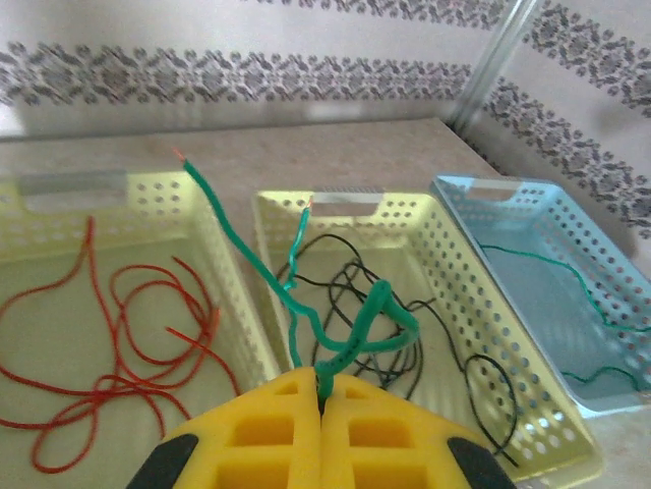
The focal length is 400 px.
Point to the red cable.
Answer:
(122,326)

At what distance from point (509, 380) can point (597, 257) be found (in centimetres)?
24.9

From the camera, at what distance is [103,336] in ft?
1.077

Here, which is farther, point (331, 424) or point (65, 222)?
point (65, 222)

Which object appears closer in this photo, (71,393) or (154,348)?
(71,393)

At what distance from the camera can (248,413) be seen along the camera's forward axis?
7.2 cm

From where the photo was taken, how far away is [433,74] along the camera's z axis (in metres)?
0.721

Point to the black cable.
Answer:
[420,359]

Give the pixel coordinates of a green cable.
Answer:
(267, 275)

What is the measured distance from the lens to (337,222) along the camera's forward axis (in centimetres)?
43.9

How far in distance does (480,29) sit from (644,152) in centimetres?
32.9

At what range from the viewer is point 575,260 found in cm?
51.7

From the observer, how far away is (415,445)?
2.52 inches

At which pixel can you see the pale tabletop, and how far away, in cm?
(336, 153), 61.1 cm

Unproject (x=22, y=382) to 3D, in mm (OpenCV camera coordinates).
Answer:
(-216, 98, 289)

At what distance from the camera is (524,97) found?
2.353ft

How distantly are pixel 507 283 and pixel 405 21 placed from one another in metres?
0.421

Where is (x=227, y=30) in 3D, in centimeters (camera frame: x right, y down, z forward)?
(-11.5, -27.4, 50.0)

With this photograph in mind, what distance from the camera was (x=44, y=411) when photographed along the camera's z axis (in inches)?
11.08

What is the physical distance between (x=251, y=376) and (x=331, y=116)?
1.639 ft

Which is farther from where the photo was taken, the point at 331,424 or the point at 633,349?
the point at 633,349
